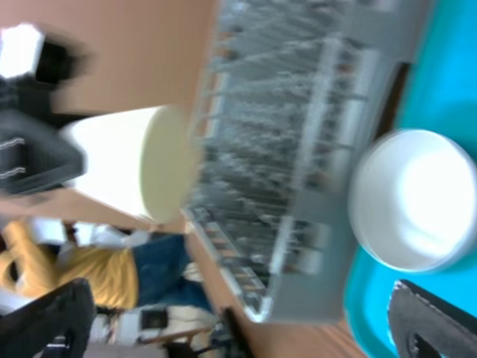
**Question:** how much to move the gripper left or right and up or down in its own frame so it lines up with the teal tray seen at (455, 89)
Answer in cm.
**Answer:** right: 19.8; up: 2.2

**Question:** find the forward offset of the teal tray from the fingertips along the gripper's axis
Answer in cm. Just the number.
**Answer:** 23.3

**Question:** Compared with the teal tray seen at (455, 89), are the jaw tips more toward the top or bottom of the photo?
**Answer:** bottom

